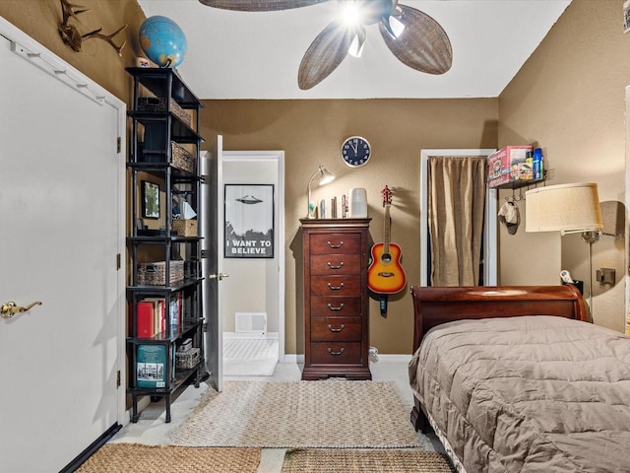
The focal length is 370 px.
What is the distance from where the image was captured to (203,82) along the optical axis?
344 centimetres

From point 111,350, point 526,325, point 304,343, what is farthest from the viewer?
point 304,343

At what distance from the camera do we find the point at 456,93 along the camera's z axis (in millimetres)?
3572

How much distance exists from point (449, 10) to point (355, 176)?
154 centimetres

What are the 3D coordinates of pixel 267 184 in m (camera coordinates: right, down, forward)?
(-0.62, -0.67, 4.77)

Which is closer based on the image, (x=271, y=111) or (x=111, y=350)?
(x=111, y=350)

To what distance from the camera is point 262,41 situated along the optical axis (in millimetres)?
2973

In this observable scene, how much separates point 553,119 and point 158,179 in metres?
3.08

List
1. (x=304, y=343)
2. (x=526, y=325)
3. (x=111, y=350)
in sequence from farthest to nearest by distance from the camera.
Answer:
1. (x=304, y=343)
2. (x=111, y=350)
3. (x=526, y=325)

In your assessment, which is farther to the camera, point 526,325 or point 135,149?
point 135,149

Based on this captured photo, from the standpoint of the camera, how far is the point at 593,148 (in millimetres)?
2389

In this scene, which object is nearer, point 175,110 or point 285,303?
point 175,110

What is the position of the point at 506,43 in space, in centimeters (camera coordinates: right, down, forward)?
(156, -157, 300)

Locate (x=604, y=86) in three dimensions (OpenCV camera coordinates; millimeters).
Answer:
(1794, -929, 2283)

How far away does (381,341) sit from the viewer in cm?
366

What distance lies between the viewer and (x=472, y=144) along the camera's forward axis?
366cm

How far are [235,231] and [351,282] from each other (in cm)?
213

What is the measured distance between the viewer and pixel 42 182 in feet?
5.72

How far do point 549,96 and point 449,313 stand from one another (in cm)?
193

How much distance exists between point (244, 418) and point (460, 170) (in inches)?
114

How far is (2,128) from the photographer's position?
1524mm

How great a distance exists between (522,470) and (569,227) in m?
1.50

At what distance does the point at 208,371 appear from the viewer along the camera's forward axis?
124 inches
